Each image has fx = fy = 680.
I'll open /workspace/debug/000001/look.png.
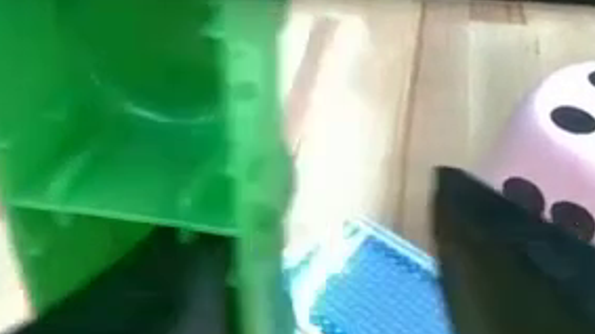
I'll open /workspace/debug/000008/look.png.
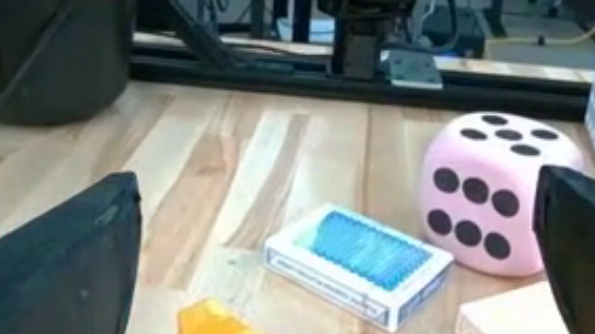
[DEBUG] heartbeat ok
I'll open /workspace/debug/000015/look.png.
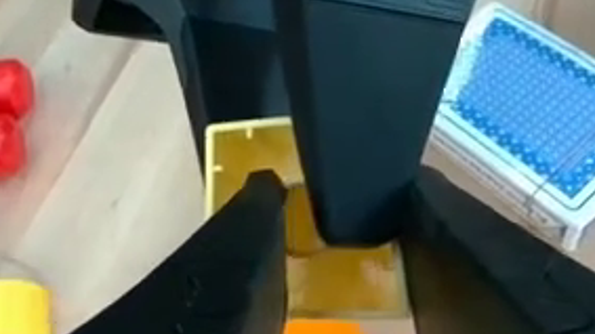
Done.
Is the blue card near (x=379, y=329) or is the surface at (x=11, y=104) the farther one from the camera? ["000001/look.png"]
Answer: the blue card near (x=379, y=329)
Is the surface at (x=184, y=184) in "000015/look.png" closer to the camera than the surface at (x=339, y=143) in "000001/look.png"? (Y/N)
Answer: Y
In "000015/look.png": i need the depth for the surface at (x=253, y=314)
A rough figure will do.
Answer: 7 centimeters
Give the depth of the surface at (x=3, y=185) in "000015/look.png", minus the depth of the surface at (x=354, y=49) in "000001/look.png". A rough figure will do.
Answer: -15 centimeters
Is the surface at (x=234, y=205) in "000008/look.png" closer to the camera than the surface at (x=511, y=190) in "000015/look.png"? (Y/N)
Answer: N
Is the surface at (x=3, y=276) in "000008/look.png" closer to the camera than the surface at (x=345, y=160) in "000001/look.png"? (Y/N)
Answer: Y
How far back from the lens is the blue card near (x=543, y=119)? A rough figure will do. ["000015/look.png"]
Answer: 25 centimeters
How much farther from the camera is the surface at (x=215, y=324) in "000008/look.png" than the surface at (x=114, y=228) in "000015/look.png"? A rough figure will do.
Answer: 5 centimeters
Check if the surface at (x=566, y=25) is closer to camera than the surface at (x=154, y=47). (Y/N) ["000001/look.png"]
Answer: N
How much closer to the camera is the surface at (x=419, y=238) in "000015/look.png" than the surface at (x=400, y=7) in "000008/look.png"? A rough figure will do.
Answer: 56 centimeters
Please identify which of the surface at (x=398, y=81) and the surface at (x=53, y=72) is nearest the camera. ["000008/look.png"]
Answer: the surface at (x=53, y=72)
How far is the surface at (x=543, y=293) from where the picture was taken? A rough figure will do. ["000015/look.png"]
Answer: 7 centimeters
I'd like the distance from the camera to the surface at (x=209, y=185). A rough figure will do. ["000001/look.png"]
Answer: 9 centimeters
